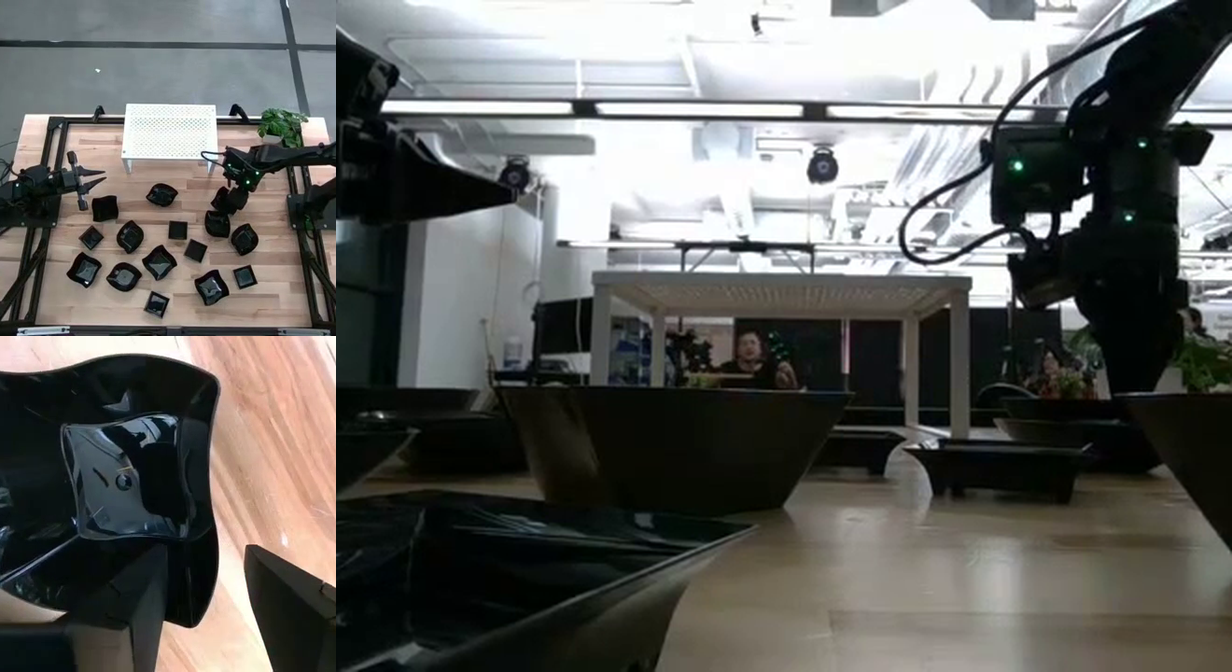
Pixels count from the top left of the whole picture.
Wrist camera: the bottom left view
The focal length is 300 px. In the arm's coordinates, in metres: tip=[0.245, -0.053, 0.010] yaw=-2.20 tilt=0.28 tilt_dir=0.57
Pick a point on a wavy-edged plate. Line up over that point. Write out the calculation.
Wavy-edged plate: pixel (101, 476)
Where the gripper would land: (221, 530)
Offset right in the image ≈ -0.052 m
Offset up in the image ≈ 0.024 m
Image right, in the arm's axes = (cos(yaw), sin(yaw)) = (cos(-2.20), sin(-2.20)) = (-0.589, -0.808)
Image up, in the arm's axes = (-sin(yaw), cos(yaw)) = (0.808, -0.589)
Move = offset right × image right + offset up × image up = -0.052 × (-0.589, -0.808) + 0.024 × (0.808, -0.589) = (0.050, 0.028) m
Goal = tip + move = (0.245, -0.053) + (0.050, 0.028) = (0.295, -0.025) m
Length of the move = √(0.050² + 0.028²) = 0.057 m
Lined up to begin with (within 0.02 m)? 0.057 ≥ 0.02, so no
